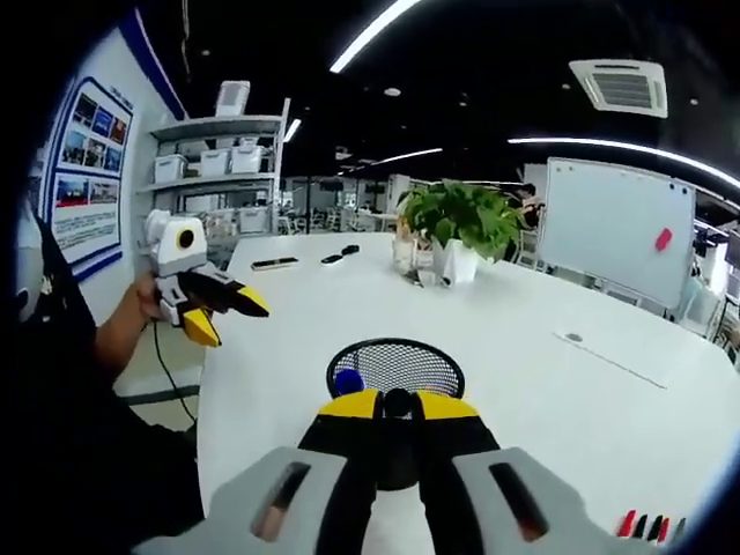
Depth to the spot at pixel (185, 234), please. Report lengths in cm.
About 21.5cm.
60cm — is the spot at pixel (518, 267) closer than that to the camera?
No.
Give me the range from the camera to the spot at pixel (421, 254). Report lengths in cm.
About 81.4cm.
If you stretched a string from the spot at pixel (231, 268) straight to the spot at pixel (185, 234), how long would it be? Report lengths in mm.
About 591mm.
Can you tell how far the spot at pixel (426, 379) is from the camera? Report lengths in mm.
About 172mm.
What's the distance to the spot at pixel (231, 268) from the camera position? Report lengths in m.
About 0.725m.
